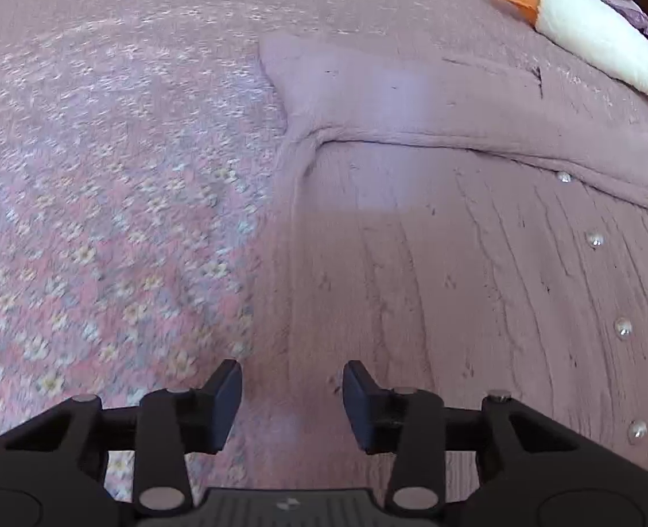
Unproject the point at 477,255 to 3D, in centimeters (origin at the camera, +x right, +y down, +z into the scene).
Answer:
(9.4, -0.5, 25.4)

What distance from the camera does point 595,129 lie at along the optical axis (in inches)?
15.20

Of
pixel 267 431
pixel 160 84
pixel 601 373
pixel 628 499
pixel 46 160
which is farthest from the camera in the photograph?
pixel 160 84

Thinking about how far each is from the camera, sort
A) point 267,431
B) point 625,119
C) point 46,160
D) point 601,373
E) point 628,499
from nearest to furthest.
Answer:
point 628,499 < point 267,431 < point 601,373 < point 46,160 < point 625,119

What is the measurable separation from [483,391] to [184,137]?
250 mm

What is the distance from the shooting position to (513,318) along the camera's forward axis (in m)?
0.229

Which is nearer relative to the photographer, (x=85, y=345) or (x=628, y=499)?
(x=628, y=499)

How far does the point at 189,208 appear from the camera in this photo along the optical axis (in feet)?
0.803

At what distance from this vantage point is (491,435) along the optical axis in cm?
8.2

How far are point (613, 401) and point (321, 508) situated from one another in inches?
9.06

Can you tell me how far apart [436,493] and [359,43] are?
0.480m

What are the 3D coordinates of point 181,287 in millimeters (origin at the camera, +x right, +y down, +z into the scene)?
(-72, 12, 210)

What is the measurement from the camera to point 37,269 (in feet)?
0.660

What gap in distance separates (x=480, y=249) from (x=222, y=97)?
232 millimetres

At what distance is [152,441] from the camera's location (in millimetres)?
74

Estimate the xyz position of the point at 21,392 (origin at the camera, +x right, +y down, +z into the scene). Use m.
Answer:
(-0.139, 0.059, 0.158)

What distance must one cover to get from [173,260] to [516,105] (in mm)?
352

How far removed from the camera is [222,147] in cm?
28.4

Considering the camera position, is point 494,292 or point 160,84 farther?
point 160,84

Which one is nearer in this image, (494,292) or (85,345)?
(85,345)

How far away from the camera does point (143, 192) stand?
248mm

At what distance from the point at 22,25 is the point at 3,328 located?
510 mm

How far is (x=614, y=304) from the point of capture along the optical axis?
9.87 inches
